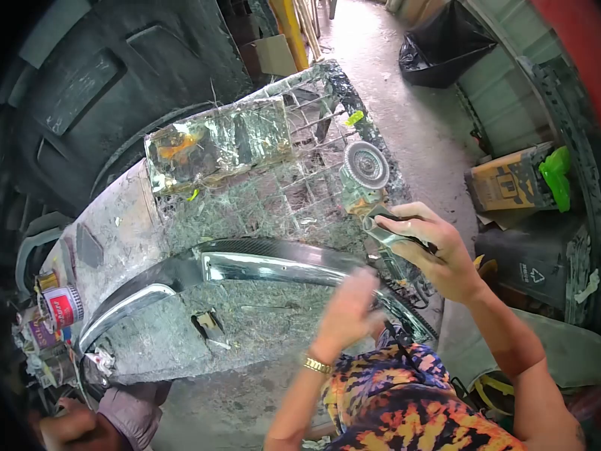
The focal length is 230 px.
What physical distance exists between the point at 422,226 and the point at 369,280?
227 mm

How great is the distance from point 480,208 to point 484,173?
261 millimetres

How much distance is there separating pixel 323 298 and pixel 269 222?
0.660 feet

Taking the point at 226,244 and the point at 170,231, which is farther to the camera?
the point at 170,231

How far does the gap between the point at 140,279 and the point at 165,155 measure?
0.396 meters

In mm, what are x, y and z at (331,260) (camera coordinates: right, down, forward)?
(60, 69, 445)

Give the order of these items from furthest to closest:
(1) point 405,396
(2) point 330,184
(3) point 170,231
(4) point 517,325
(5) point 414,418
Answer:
(3) point 170,231, (2) point 330,184, (1) point 405,396, (5) point 414,418, (4) point 517,325

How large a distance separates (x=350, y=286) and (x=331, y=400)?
40.2cm

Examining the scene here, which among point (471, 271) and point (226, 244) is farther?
point (226, 244)

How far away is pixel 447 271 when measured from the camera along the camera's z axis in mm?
198

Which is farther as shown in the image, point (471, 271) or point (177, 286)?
point (177, 286)

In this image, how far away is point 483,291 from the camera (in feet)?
0.625

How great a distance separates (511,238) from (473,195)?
0.448 m

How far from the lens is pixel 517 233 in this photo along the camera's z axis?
889 millimetres

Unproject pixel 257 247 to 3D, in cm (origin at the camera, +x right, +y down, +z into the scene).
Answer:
(-8.9, 4.5, 47.0)

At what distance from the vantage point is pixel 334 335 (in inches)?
14.76

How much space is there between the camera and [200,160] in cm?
32.7

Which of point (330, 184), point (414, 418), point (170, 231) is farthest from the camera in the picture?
point (170, 231)

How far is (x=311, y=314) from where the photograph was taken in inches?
19.07

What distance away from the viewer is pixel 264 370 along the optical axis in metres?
1.342

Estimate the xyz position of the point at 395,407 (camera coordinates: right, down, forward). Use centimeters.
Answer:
(14.9, 30.8, 27.1)

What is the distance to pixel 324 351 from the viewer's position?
14.39 inches

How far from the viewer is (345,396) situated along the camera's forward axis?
479mm
